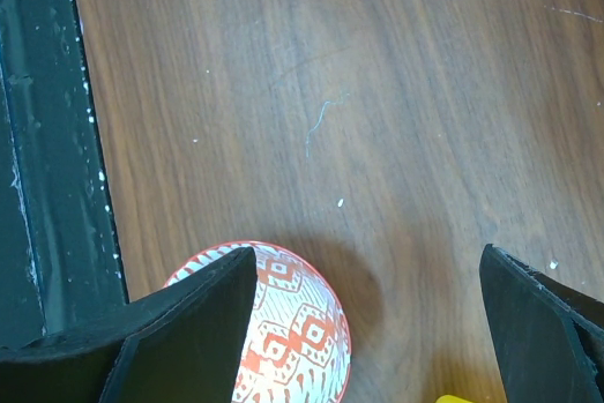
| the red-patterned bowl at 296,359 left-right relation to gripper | Left |
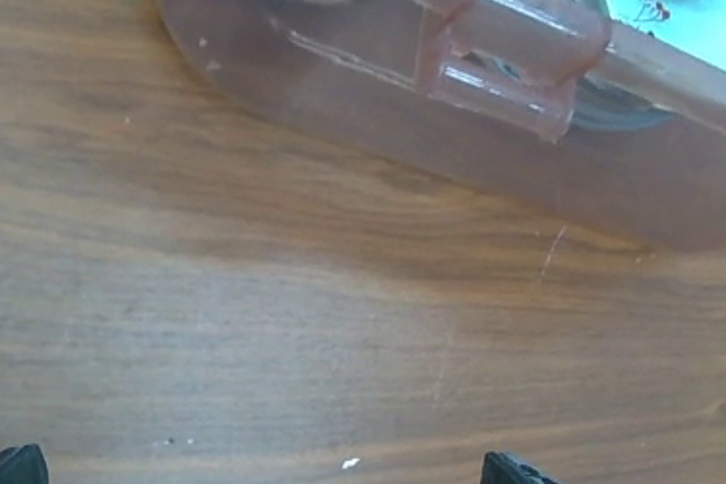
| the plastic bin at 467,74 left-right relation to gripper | Right |
